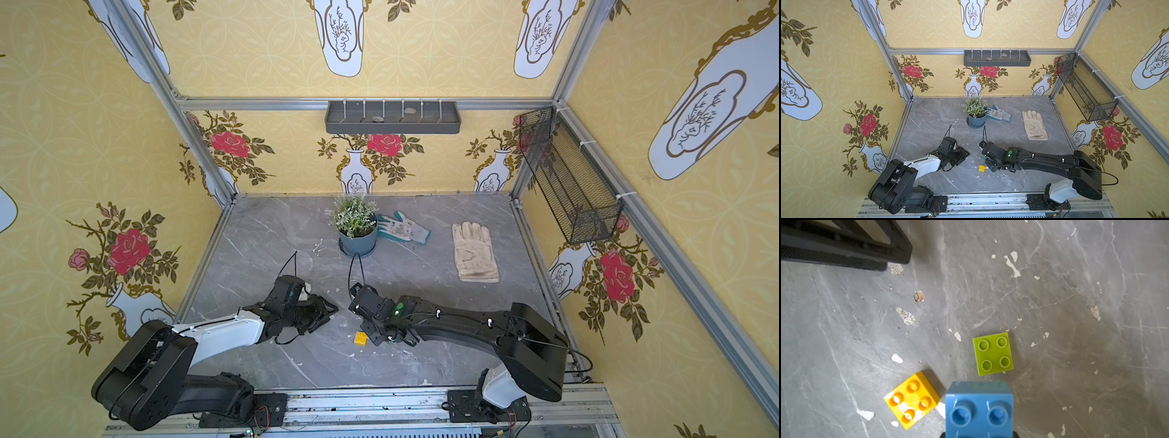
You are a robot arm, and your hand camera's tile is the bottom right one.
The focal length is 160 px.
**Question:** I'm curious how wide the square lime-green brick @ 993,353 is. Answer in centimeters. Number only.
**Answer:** 3.2

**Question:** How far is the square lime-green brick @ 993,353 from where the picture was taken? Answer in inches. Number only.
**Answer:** 5.7

